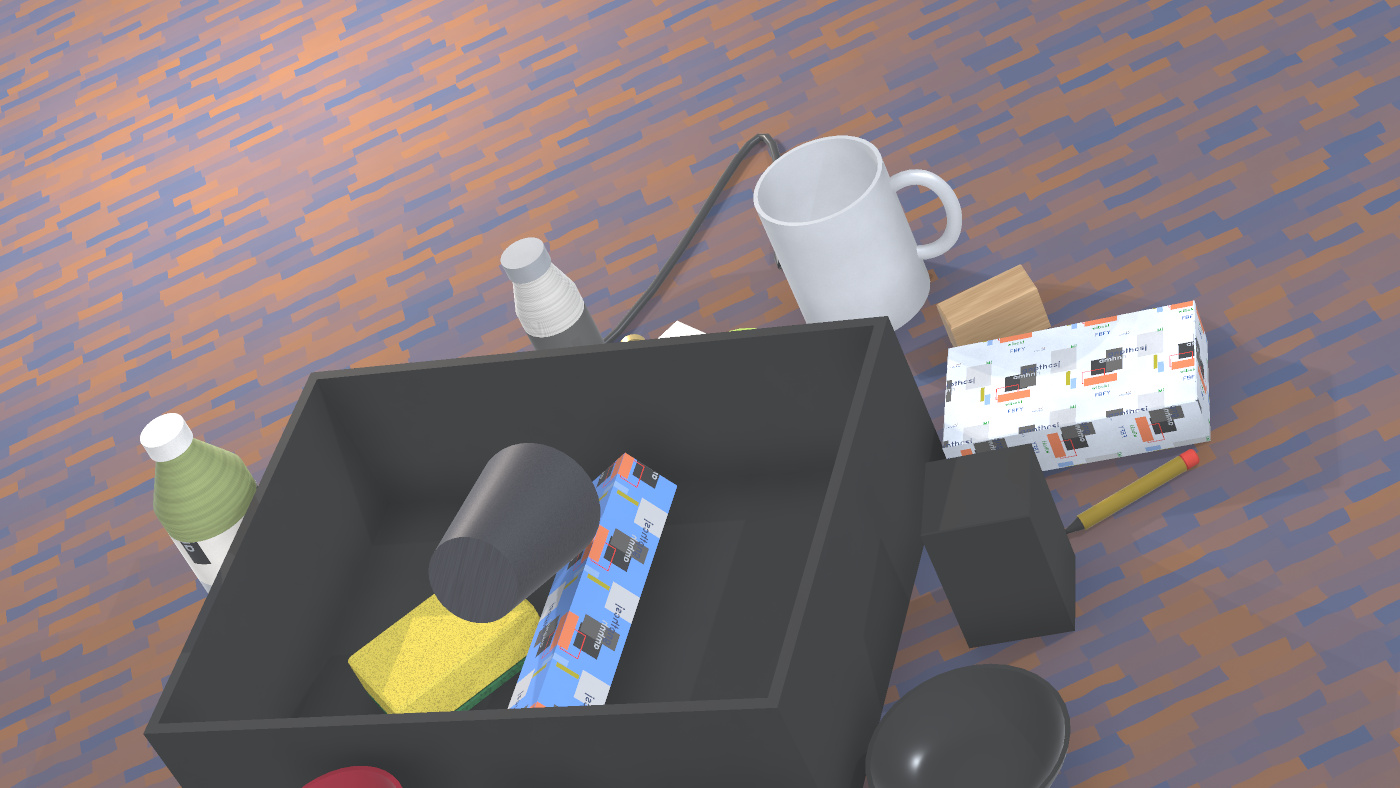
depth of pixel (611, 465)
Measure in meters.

1.85

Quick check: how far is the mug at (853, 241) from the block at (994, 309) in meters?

0.10

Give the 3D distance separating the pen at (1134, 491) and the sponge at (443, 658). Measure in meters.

0.43

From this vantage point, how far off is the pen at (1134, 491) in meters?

1.74

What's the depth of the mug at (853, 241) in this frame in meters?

1.88

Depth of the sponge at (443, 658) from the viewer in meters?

1.79

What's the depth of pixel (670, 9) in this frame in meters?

2.31

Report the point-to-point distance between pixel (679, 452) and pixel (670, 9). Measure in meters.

0.55

